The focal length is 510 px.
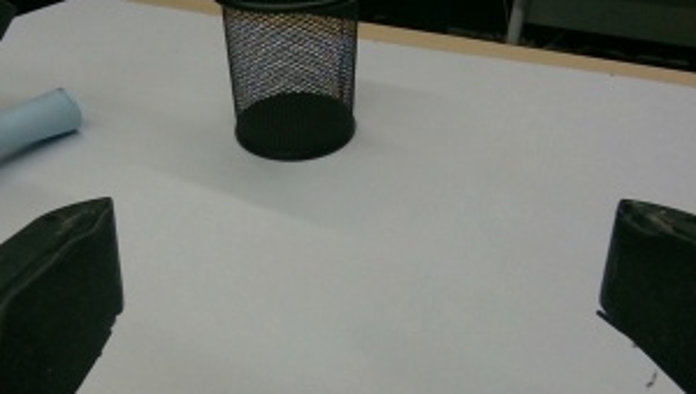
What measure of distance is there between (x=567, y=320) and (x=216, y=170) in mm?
208

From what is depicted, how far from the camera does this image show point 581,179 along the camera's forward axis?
12.09 inches

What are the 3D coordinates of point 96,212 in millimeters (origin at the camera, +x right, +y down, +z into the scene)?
(-39, 2, 76)

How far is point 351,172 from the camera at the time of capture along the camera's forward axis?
0.310 meters

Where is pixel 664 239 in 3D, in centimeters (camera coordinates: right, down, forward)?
(4.8, 0.6, 8.0)

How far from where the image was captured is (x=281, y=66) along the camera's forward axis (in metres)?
0.280

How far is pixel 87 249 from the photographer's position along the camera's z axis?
0.071m

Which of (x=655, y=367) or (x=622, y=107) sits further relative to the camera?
(x=622, y=107)

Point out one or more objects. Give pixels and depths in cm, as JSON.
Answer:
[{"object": "cup", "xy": [291, 54], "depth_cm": 27.6}]

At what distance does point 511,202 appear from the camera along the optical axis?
0.289m

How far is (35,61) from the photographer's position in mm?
442

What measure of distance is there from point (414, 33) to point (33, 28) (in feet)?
1.342

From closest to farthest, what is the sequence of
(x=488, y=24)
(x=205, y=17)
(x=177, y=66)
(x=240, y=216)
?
(x=240, y=216), (x=177, y=66), (x=205, y=17), (x=488, y=24)

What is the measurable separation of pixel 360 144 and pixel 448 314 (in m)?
0.142

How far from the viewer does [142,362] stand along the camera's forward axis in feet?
0.668

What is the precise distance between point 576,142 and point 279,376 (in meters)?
0.248

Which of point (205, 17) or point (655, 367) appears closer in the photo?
point (655, 367)

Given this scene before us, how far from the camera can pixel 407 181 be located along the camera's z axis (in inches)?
11.91
